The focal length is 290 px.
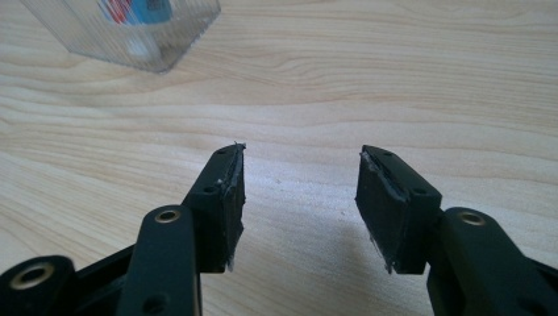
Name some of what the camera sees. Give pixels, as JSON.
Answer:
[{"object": "clear box", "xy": [125, 33]}]

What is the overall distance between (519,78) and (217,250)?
7.10 inches

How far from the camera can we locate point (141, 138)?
16.4 centimetres

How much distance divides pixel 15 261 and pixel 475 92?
0.807ft

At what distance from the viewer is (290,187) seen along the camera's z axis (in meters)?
0.137

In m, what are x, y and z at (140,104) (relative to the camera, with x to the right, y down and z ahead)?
(-0.087, -0.033, 0.179)

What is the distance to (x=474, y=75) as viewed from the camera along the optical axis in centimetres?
15.9

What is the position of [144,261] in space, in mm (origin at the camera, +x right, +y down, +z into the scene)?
(-26, 20, 55)

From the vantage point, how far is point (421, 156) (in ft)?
0.450

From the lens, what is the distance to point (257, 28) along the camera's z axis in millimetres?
206

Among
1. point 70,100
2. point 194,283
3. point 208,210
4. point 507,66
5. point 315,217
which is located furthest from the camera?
point 70,100

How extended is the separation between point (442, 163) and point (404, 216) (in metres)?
0.077

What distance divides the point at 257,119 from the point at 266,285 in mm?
87

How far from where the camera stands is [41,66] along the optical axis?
0.700 ft

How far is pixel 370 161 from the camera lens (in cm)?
9.3

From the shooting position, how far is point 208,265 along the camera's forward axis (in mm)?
78

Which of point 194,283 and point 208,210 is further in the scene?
point 208,210

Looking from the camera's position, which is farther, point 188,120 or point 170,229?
point 188,120
